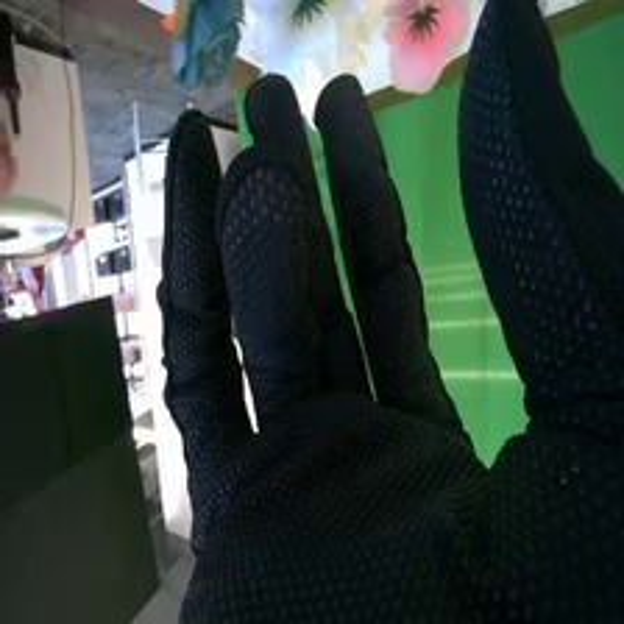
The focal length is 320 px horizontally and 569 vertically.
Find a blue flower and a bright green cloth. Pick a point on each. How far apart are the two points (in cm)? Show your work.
Blue flower: pixel (210, 45), depth: about 13.0 cm
Bright green cloth: pixel (452, 299), depth: about 72.0 cm
Gap in the image plane: about 36.2 cm
Depth gap = 72.0 - 13.0 = 59.0 cm
Total distance = sqrt(gap in the image plane^2 + depth gap^2) = sqrt(36.2^2 + 59.0^2) = 69.2 cm
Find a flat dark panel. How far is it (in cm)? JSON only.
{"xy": [71, 447], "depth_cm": 53.7}
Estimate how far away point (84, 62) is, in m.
1.93
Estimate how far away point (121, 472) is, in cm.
60.5
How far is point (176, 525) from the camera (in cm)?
371.4
